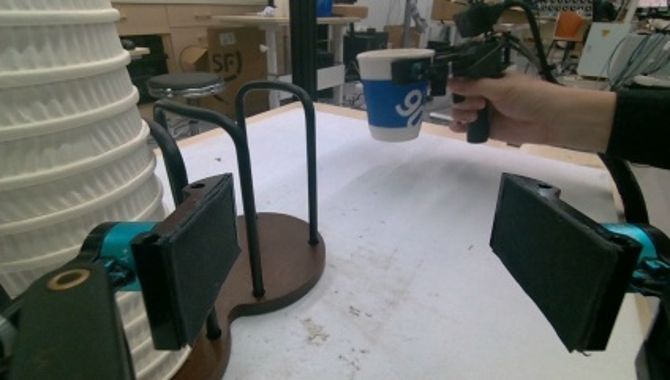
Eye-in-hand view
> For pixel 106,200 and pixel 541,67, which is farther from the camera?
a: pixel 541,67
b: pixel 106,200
a
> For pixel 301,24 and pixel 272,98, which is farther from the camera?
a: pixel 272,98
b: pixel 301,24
a
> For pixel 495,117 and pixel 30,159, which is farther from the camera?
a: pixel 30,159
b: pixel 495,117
b
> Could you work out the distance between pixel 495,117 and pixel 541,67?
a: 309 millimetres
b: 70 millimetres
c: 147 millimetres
b
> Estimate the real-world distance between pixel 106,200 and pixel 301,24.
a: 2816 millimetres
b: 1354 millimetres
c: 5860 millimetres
b
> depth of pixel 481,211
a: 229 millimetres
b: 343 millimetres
b
